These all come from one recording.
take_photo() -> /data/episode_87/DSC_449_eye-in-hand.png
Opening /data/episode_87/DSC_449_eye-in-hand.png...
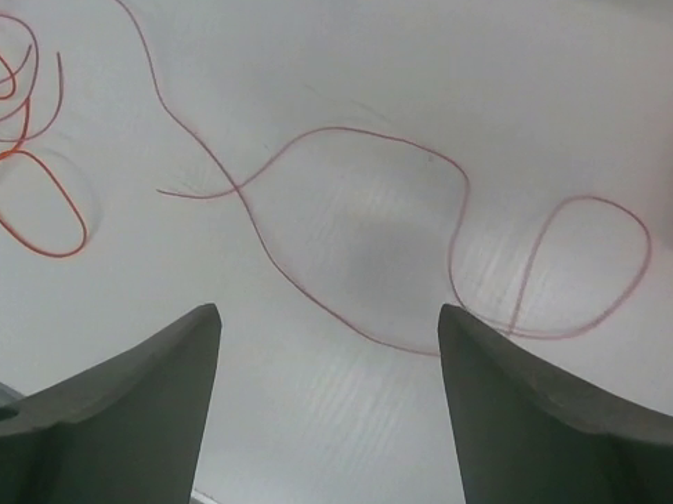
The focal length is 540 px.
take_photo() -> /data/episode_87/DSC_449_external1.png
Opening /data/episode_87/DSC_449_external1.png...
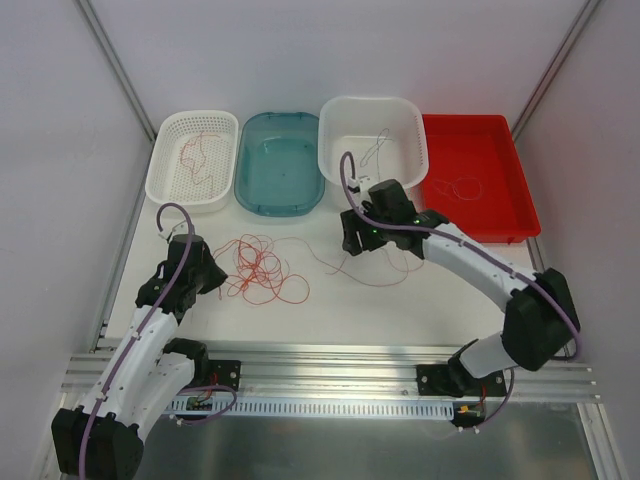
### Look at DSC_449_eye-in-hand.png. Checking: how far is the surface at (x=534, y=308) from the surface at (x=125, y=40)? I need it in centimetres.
29

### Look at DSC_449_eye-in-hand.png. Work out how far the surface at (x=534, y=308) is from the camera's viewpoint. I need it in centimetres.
31

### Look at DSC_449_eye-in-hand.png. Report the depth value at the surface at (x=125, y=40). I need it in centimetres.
33

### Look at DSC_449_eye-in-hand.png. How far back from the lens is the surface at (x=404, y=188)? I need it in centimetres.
31

